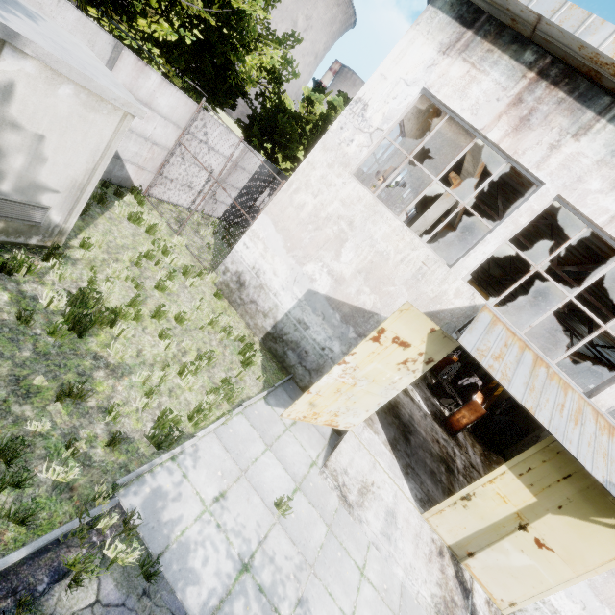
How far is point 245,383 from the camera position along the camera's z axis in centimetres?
774

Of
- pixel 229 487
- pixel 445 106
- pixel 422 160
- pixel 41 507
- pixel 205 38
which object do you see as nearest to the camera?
pixel 41 507

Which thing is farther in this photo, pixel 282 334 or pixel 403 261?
pixel 282 334

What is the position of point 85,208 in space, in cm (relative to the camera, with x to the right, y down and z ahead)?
(-565, -252, 780)

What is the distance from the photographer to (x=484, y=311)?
7145mm

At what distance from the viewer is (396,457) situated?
963 cm

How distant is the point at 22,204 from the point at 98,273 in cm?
187

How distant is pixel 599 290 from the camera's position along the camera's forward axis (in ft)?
48.8

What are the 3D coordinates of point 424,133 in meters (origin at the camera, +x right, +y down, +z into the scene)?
(4.77, -7.13, 12.56)

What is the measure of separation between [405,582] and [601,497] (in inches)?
186

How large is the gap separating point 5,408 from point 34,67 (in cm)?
461

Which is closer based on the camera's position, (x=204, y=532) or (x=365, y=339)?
(x=204, y=532)

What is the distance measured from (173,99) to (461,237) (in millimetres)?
27059

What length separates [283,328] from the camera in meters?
9.43

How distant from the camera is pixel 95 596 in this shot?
3357 mm

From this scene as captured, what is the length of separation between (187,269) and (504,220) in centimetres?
853

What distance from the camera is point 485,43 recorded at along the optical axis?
7.10 m

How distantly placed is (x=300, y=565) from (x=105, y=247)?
8119 mm

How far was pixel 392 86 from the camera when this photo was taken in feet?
25.9

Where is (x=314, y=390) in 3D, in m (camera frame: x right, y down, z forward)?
(0.16, 1.83, 6.79)

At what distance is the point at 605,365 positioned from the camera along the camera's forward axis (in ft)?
60.0

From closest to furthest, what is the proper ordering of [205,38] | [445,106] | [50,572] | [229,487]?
[50,572]
[229,487]
[445,106]
[205,38]

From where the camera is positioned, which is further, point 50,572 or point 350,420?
point 350,420
